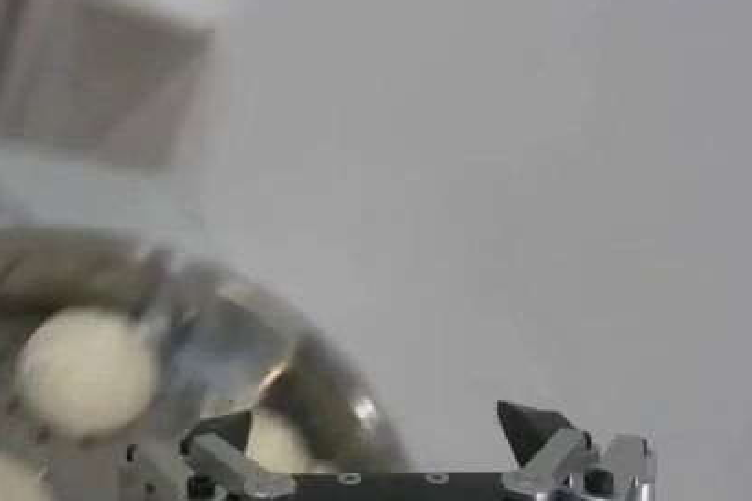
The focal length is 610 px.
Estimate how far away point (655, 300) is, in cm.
43.6
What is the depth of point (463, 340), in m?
0.548
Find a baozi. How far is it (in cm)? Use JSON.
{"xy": [87, 371], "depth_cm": 33.9}
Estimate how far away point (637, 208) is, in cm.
44.8
